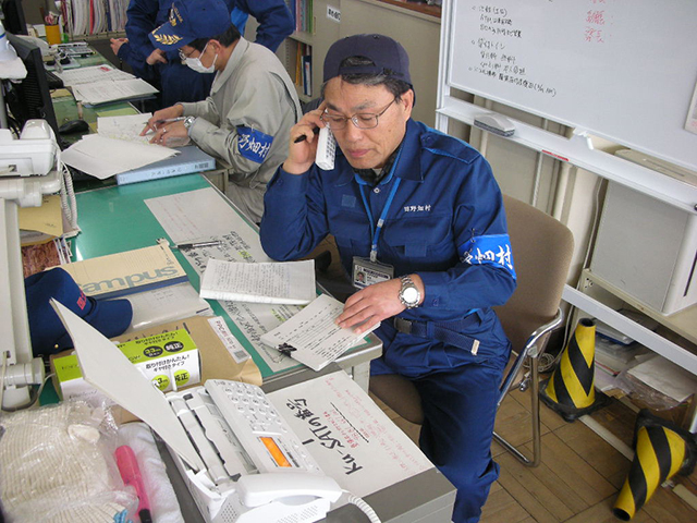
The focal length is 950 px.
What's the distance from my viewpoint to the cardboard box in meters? 2.00 metres
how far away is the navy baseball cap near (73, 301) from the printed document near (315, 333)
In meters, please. 0.57 metres
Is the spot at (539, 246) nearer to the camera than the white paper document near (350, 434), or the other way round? the white paper document near (350, 434)
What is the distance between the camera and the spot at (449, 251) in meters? 2.58 metres
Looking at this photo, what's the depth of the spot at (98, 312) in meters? 2.21 metres
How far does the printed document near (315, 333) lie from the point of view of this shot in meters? 2.31 metres
